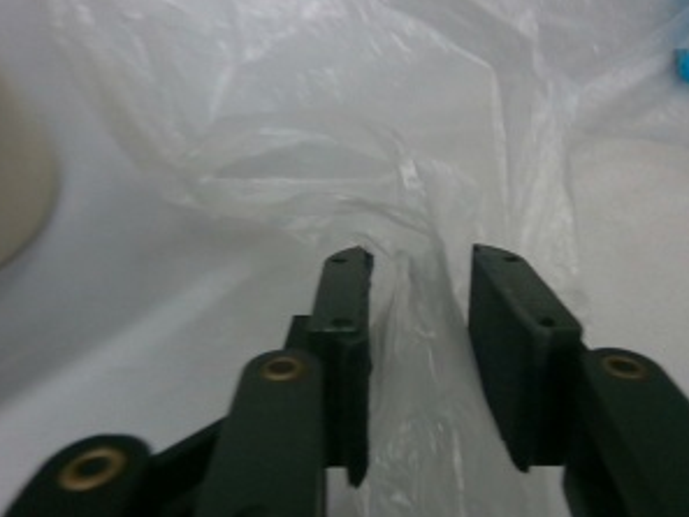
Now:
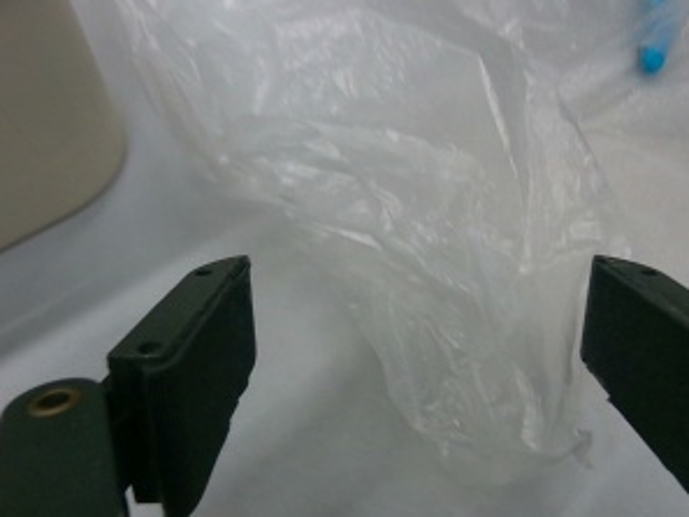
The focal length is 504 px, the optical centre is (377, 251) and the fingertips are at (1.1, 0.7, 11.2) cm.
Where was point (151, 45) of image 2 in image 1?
[82, 18]
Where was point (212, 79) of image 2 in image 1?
[162, 67]
